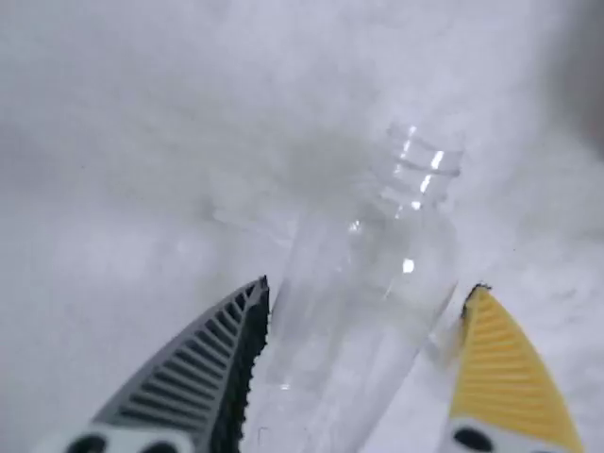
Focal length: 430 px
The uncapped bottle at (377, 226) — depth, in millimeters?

The depth is 135 mm.

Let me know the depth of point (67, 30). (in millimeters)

It's 113 mm away.

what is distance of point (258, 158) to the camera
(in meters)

Approximately 0.126 m.

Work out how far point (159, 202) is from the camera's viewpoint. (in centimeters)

It's 13.2 cm away.

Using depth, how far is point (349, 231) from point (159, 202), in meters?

About 0.060 m.

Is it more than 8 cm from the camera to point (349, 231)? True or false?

true

